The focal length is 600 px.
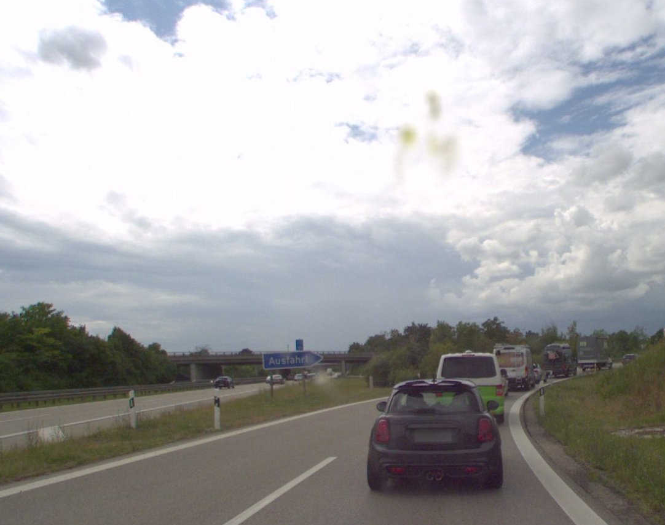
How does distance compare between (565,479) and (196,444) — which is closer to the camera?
(565,479)

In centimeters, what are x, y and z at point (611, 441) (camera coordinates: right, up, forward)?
(523, -326, 1014)

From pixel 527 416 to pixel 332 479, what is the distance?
454 inches

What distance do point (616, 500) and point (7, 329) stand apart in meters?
82.9

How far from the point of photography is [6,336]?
259ft

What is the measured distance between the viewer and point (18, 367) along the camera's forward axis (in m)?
75.9

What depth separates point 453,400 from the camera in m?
7.11

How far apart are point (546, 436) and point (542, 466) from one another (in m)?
4.69

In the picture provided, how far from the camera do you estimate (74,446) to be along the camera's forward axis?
1237 centimetres

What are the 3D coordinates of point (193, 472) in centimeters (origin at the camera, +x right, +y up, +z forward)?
(-212, -326, 930)

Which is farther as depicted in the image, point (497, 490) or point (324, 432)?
point (324, 432)

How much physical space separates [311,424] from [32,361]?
246 feet

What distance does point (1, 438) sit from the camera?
16.4m

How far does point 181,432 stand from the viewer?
1523cm

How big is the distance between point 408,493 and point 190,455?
5426 mm

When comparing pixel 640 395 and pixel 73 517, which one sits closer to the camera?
pixel 73 517

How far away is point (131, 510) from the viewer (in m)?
6.87

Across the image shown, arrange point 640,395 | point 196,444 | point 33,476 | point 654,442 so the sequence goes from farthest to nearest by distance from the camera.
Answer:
point 640,395
point 196,444
point 654,442
point 33,476

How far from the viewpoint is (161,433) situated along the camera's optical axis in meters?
14.5

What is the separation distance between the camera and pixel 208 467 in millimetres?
9760

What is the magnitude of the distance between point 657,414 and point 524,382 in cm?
1728

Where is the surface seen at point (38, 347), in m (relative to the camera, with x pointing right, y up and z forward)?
(-35.80, -11.14, 79.73)

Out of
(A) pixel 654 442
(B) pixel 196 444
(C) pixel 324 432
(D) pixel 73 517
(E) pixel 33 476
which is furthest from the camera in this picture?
(C) pixel 324 432
